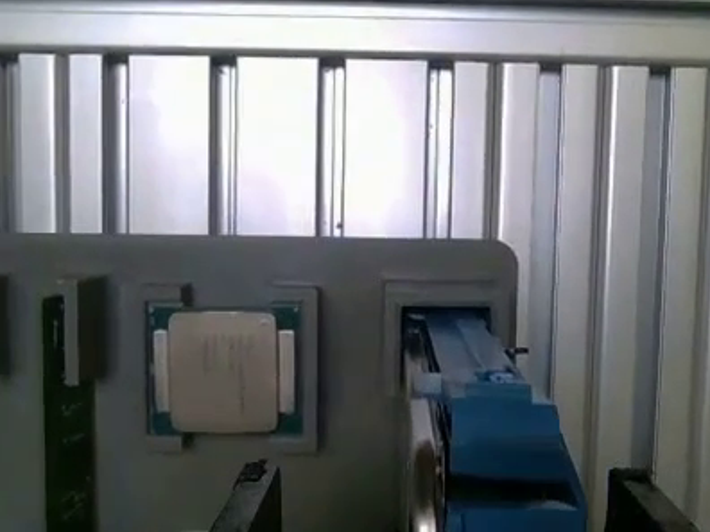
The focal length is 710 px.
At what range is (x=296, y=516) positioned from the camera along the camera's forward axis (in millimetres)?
259

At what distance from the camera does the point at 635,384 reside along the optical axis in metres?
0.259

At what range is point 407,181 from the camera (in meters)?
0.258

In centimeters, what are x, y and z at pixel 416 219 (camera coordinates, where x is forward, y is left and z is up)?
(25.8, -2.3, 1.7)

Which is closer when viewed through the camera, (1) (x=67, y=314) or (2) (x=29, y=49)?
(1) (x=67, y=314)

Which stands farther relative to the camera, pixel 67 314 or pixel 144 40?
pixel 144 40

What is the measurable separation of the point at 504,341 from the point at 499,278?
2.2 centimetres

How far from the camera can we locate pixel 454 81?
257 mm

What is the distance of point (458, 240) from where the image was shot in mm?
253

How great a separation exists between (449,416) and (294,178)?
0.164 metres

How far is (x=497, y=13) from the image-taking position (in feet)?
0.848

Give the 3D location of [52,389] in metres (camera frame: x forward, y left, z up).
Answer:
(0.235, 0.098, -0.040)

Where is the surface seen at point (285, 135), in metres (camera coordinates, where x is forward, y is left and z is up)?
(0.260, 0.025, 0.047)

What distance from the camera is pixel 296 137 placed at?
0.259 m

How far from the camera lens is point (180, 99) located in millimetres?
260

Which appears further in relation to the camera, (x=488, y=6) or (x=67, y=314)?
(x=488, y=6)

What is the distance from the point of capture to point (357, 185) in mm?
259

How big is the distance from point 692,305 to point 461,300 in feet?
0.291

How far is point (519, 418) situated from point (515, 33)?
0.613 feet

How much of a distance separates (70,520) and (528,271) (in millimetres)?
182

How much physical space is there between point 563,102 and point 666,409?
0.120 m
